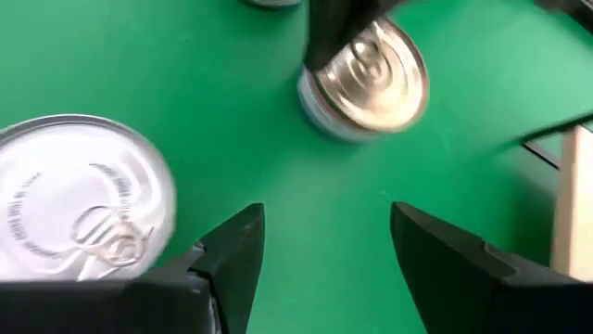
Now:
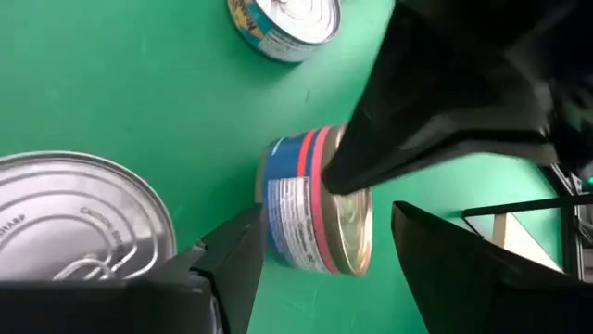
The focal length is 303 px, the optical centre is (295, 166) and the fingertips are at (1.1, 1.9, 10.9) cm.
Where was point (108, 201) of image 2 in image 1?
[113, 157]
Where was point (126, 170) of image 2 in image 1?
[130, 129]
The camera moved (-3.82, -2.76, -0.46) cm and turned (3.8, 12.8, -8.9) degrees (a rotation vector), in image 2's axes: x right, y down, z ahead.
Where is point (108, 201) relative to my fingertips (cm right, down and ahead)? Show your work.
Match in image 1: (113, 157)
Lens distortion: small
Without the rotation = (113, 157) rotated by (-3.8, -12.8, 8.9) degrees = (9, 138)
Disparity in x = 9 - 108 = -99 px
Pixels from centre = 9 - 295 = -286 px
Depth = (focal length × move right - pixels from centre × move ahead) / disparity = (303 × (-3.82) - (-286) × (-0.46)) / (-99) = (-1157.46 - 131.56) / (-99) = -1289.02 / (-99) = 13.0 cm
Right of the camera = (x - centre x) × depth / focal length = (108 - 295) × 13.0 / 303 = -8.0 cm
Down from the camera = (y - centre y) × depth / focal length = (201 - 166) × 13.0 / 303 = 1.5 cm
From the fingertips = (right, down, depth) - fingertips = (-8.0, 1.5, 13.0) - (1.1, 1.9, 10.9) = (-9.1, -0.4, 2.1) cm
Would the fingertips close on that exact spot? no
